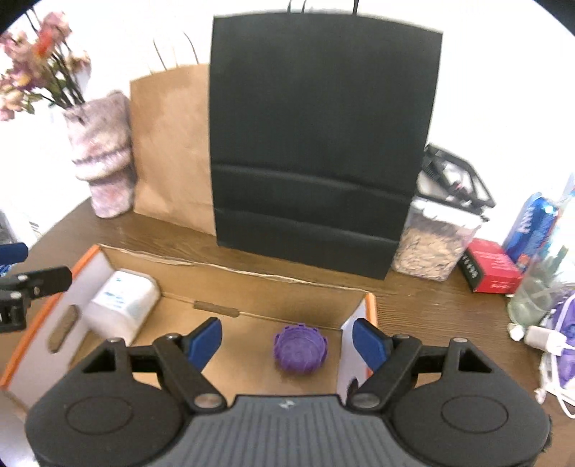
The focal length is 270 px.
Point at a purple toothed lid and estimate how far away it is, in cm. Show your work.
Location: (300, 349)
Endpoints: (274, 344), (327, 353)
Apparent size = sqrt((327 - 274)**2 + (353 - 344)**2) = 54 px
True size ~ 5.3 cm
Distance from the camera = focal length * true size / apparent size = 270 * 5.3 / 54 = 26.5 cm
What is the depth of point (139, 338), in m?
0.265
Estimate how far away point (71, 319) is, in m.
0.231
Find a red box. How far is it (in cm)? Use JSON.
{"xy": [490, 271], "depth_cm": 31.6}
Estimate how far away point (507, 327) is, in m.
0.286
